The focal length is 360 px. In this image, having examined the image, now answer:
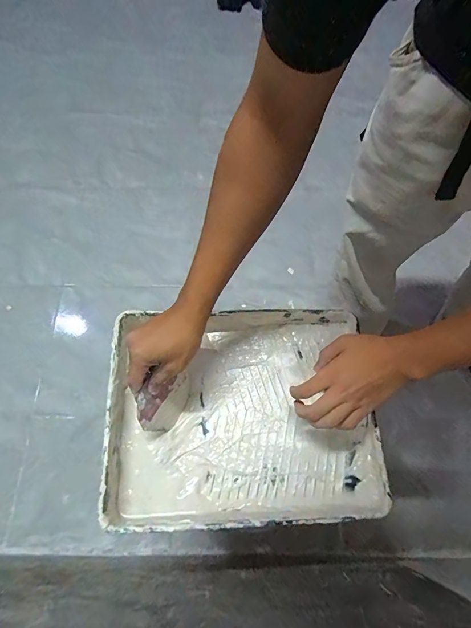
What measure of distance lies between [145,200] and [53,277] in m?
0.402

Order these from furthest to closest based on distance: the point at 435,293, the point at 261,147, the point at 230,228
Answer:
the point at 435,293 > the point at 230,228 > the point at 261,147

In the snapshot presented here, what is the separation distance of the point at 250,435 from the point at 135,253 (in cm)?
78.4

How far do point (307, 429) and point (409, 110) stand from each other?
0.428 m

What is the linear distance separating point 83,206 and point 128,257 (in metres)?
0.290

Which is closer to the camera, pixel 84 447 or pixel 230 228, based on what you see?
pixel 230 228

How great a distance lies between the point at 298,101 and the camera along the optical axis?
0.321 metres

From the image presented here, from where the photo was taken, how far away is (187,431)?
1.654 feet

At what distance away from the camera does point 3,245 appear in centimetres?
111.6

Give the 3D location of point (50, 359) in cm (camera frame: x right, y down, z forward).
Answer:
(-53.2, 13.2, 102.2)

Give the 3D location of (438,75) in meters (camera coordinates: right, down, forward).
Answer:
(0.224, -0.264, 0.393)

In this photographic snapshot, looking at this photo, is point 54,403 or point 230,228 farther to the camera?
point 54,403

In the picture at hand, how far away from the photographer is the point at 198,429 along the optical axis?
0.506 m

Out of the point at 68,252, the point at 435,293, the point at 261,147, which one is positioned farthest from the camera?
the point at 68,252

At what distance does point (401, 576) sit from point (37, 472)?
0.850 metres

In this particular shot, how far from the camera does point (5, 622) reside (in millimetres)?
455

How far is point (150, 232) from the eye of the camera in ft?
3.766

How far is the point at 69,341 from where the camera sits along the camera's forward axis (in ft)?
3.401

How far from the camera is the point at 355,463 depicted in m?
0.478

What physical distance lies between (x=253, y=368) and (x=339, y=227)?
79.3 centimetres

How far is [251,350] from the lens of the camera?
54.2 centimetres

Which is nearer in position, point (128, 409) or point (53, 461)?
point (128, 409)

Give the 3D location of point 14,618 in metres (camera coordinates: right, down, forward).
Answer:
(-0.292, 0.403, 0.470)
